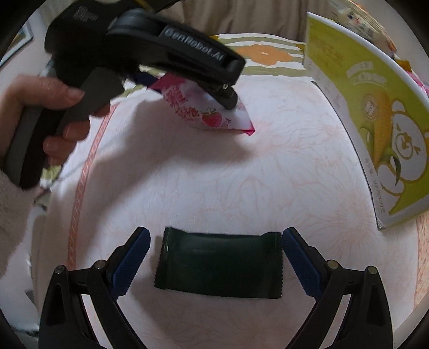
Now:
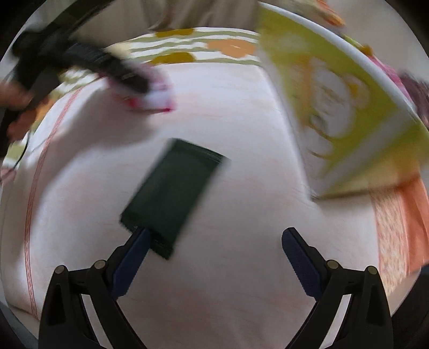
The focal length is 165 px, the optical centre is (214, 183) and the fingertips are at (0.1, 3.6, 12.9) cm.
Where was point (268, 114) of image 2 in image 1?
[339, 142]
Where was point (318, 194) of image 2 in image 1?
[385, 224]
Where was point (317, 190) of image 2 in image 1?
[383, 221]
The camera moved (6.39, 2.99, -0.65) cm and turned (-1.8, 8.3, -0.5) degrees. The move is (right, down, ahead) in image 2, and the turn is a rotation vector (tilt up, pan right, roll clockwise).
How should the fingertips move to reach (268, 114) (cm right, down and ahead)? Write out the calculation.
Same point in image 1: (339, 142)
Lens distortion: too large to triangulate
Depth by eye: about 17.8 cm
Right of the camera: about 6.5 cm
Down from the camera: about -8.3 cm
From the fingertips = (right, down, depth) - fingertips = (6.5, -8.3, 17.8) - (0.1, 3.6, 12.9) = (6.4, -11.9, 4.9) cm
Between the fingers? no
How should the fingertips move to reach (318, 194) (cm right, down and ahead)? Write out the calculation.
Same point in image 1: (385, 224)
Lens distortion: too large to triangulate
Depth by eye: about 12.4 cm
Right of the camera: about 9.2 cm
Down from the camera: about 0.9 cm
From the fingertips = (right, down, depth) - fingertips = (9.2, 0.9, 12.4) - (0.1, 3.6, 12.9) = (9.1, -2.7, -0.5) cm
Between the fingers? no
